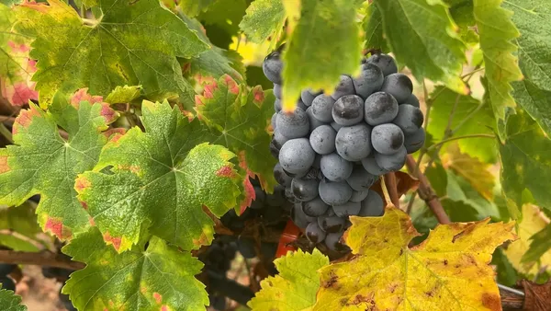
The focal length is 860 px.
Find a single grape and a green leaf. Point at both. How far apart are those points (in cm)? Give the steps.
Single grape: at (354, 142), depth ≈ 33.3 cm
Green leaf: at (161, 182), depth ≈ 36.2 cm
Offset across the image ≈ 8.0 cm
Depth offset = 36.2 - 33.3 = 2.9 cm
Distance = √(offset across the image² + depth offset²) = √(8.0² + 2.9²) = 8.5 cm
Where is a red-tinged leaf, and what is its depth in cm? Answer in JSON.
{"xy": [241, 124], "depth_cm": 38.9}
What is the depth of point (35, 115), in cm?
37.9
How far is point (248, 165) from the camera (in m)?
0.386
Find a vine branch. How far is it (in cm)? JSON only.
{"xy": [427, 191], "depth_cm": 44.8}
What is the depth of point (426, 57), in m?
0.314
